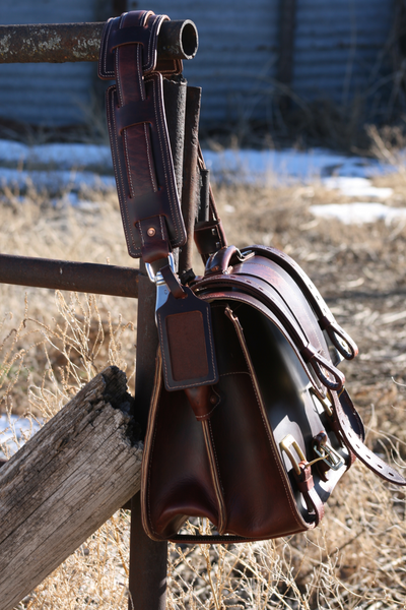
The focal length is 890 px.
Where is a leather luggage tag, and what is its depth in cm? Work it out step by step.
Location: (187, 342)
Endpoints: (183, 287), (191, 386)
Size in pixels = sqrt((191 - 183)**2 + (386 - 287)**2) = 99 px
Actual size ~ 12.0 cm
Depth = focal length * actual size / size in pixels = 890 * 12.0 / 99 = 107.9 cm
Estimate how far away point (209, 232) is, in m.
1.31
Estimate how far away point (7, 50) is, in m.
1.20
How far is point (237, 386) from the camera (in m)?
1.12
